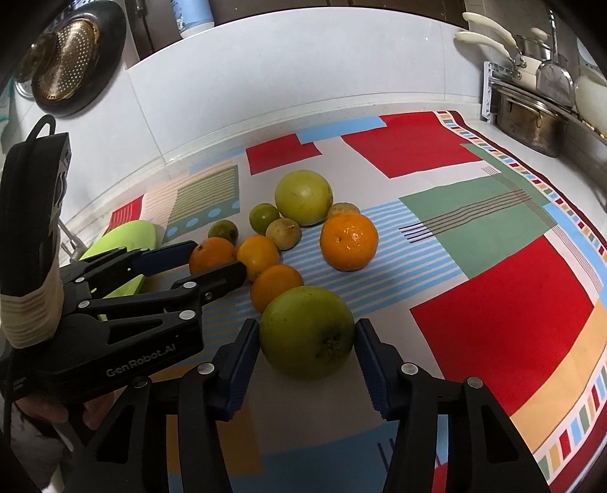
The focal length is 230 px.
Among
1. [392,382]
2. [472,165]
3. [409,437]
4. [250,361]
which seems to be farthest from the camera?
[472,165]

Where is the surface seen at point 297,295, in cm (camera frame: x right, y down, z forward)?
(-0.4, 1.6, 10.7)

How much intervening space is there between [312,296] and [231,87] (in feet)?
1.203

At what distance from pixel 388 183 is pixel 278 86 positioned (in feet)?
0.832

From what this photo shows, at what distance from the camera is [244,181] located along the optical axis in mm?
298

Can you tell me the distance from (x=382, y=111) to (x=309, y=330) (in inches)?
16.70

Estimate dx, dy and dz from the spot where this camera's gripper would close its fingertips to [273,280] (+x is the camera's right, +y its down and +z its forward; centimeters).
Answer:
(-2.2, -2.4, 1.2)

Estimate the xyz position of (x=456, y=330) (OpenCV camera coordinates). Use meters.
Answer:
(0.095, 0.044, 0.122)

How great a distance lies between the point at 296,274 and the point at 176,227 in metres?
0.200

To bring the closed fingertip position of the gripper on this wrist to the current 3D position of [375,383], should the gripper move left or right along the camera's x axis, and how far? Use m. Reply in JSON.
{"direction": "right", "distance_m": 0.024}

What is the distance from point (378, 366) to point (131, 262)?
16.9cm

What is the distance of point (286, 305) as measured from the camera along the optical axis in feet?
0.338

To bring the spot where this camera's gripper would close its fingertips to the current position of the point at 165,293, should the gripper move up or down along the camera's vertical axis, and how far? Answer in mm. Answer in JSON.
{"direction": "up", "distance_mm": 20}

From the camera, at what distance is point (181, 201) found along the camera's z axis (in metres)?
0.302

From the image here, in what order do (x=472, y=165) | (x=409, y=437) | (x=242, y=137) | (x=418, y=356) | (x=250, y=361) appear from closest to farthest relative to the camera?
(x=409, y=437)
(x=250, y=361)
(x=418, y=356)
(x=472, y=165)
(x=242, y=137)

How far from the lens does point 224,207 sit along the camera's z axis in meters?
0.263

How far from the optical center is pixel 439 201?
0.203 metres

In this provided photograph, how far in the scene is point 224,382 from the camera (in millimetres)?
68

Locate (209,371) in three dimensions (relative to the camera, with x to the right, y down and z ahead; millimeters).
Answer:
(-34, 38, 70)

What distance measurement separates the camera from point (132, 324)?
7.6cm

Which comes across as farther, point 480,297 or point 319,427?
point 480,297

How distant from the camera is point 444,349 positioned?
0.117 metres

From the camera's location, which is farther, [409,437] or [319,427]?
[319,427]

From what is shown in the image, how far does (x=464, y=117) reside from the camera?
1.227 ft

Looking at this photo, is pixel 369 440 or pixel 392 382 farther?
pixel 369 440

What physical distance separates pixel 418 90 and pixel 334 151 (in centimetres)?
27.1

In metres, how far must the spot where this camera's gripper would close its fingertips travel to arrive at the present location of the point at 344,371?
0.034
